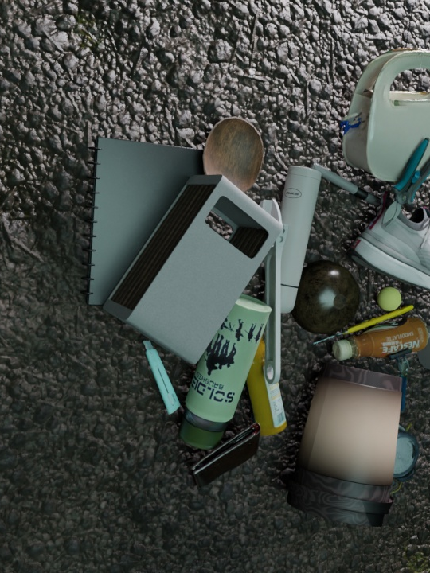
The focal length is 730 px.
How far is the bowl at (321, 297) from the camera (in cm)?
116.9
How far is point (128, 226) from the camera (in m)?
1.03
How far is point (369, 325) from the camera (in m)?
1.21
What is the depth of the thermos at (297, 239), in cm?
112.6
